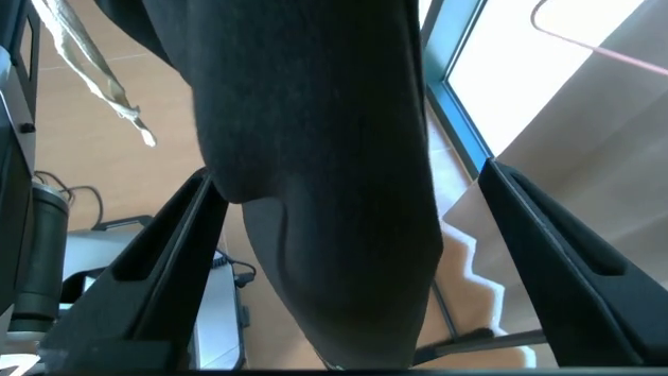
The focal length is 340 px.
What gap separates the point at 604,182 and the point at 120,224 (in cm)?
115.7

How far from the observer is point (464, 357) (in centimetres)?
106.7

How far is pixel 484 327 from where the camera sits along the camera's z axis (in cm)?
110.9

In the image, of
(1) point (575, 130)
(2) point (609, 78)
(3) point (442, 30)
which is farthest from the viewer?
(3) point (442, 30)

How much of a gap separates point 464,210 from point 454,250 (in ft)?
0.604

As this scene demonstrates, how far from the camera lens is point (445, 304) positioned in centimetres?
112.9

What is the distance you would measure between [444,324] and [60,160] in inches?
57.33

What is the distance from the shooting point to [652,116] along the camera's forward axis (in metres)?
0.567

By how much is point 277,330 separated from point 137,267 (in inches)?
41.63

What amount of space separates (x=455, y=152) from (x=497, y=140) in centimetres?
16.6

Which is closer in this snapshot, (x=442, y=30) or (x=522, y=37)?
(x=522, y=37)

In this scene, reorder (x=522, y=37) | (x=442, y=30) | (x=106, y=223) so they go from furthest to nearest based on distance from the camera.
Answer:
(x=442, y=30)
(x=522, y=37)
(x=106, y=223)

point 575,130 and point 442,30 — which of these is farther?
point 442,30

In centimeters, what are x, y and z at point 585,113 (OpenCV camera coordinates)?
(49.4, -14.7, 67.2)

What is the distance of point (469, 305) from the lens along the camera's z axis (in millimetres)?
1141

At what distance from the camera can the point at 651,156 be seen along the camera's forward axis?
0.556 meters

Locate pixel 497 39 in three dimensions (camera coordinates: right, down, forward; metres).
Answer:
(0.567, -0.512, 1.188)

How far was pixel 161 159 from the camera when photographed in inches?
50.10

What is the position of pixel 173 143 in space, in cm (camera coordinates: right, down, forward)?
(-61.4, -16.8, 131.0)

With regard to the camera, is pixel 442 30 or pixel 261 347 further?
pixel 442 30

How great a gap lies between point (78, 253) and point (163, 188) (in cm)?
43.1

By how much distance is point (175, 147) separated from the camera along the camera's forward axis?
4.273 feet

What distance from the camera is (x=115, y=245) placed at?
851 mm
